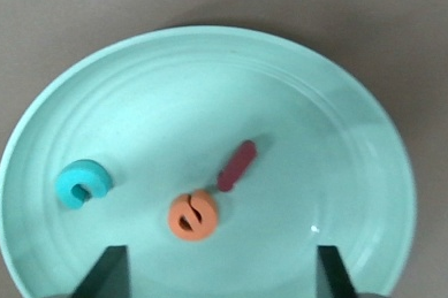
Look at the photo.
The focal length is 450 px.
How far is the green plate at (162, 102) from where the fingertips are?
3.2 inches.
